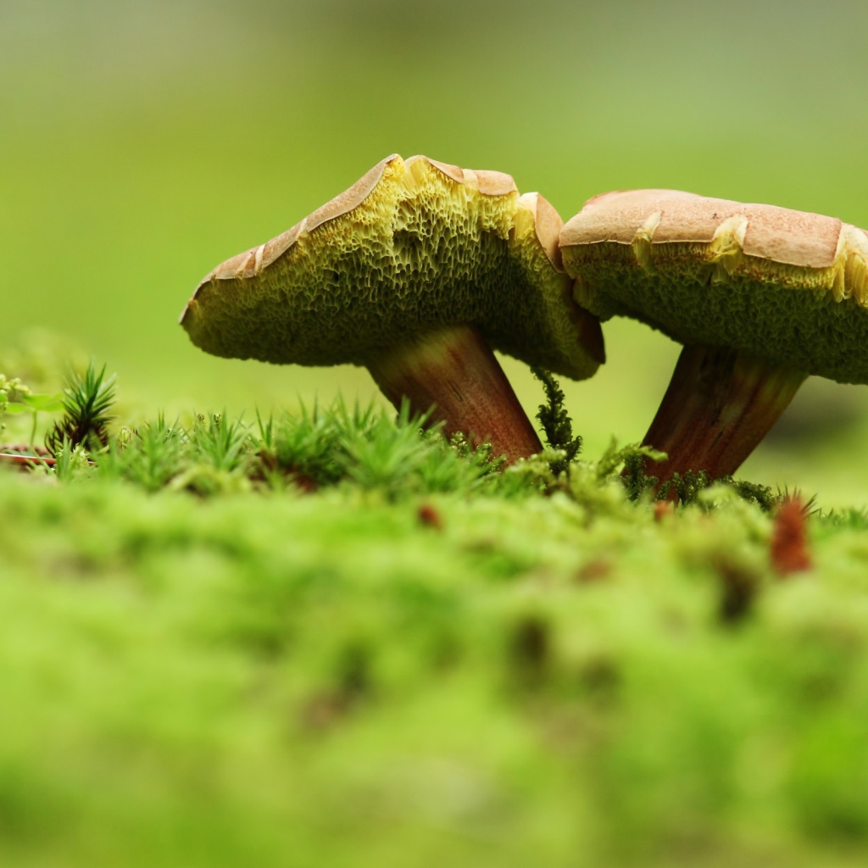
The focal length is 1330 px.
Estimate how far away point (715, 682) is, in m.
0.114
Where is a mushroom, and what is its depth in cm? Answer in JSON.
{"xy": [413, 297], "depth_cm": 18.4}
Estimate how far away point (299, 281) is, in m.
0.173
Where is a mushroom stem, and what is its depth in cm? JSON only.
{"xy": [458, 388], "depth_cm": 19.6}
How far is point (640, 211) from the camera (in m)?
0.165
